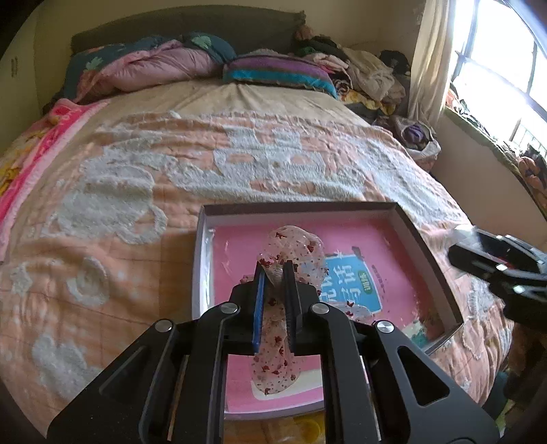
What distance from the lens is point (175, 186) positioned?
0.302m

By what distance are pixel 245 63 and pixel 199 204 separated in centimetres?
92.2

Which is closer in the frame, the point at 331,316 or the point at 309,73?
the point at 331,316

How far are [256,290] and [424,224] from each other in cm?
39.4

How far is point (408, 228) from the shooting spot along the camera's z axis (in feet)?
0.922

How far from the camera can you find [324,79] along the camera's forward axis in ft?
3.115

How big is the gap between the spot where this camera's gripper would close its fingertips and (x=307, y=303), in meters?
0.052

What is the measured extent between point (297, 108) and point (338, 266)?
2.098 feet

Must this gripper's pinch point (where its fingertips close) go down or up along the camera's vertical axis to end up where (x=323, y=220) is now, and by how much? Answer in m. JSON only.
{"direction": "up", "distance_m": 0.031}

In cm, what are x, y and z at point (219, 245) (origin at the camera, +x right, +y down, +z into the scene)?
(-6.5, 3.4, 24.9)

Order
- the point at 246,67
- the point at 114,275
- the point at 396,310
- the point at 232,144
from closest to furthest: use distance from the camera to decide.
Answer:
the point at 114,275 < the point at 396,310 < the point at 232,144 < the point at 246,67

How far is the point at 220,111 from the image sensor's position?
0.558 m

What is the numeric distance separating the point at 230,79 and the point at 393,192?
2.914 feet

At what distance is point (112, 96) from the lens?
715mm

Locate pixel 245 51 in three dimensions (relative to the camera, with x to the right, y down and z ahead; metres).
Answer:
(-0.222, -1.369, 1.326)

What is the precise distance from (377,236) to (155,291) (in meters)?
0.309

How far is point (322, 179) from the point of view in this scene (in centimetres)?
38.6

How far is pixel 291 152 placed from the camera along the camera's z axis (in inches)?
17.16

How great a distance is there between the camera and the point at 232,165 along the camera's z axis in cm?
36.7

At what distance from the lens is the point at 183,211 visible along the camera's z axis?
276mm

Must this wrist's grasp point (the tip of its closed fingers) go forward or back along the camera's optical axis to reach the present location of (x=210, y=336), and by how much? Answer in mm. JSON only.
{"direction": "back", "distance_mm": 72}

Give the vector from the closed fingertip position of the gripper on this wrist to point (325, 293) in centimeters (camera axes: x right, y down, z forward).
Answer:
(5.9, 5.0, 8.9)

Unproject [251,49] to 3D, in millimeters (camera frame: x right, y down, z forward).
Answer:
(-180, -1389, 1326)

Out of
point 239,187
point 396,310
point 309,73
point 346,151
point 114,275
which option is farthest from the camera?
point 309,73

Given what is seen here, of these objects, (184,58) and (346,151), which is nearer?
(346,151)

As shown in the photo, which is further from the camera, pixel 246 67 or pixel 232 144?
pixel 246 67

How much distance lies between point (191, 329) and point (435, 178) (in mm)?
1982
